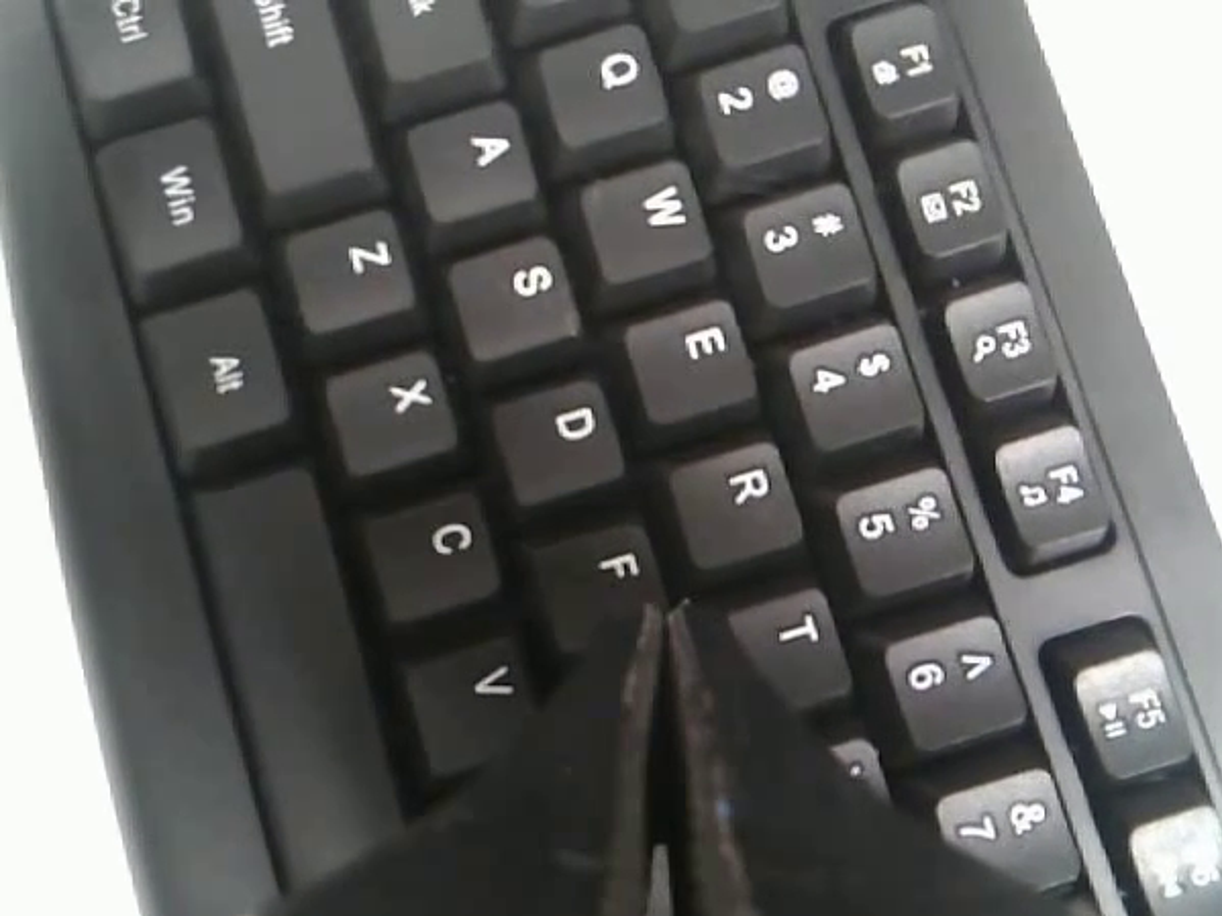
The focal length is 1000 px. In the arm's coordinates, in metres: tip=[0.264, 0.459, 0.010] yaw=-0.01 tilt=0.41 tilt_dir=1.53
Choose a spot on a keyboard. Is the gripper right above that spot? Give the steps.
Keyboard: pixel (464, 331)
Spot straight below the gripper: (663, 724)
Offset right in the image ~ -0.026 m
Offset up in the image ~ 0.049 m
Image right, in the arm's axes = (cos(yaw), sin(yaw)) = (cos(-0.01), sin(-0.01)) = (1.000, -0.010)
Image up, in the arm's axes = (-sin(yaw), cos(yaw)) = (0.010, 1.000)
Move = offset right * image right + offset up * image up = -0.026 * (1.000, -0.010) + 0.049 * (0.010, 1.000) = (-0.026, 0.049) m
Target = tip + move = (0.264, 0.459) + (-0.026, 0.049) = (0.238, 0.508) m
Distance to move = sqrt((-0.026)**2 + 0.049**2) = 0.055 m
Lined up (within 0.02 m)? 0.055 >= 0.02, so no
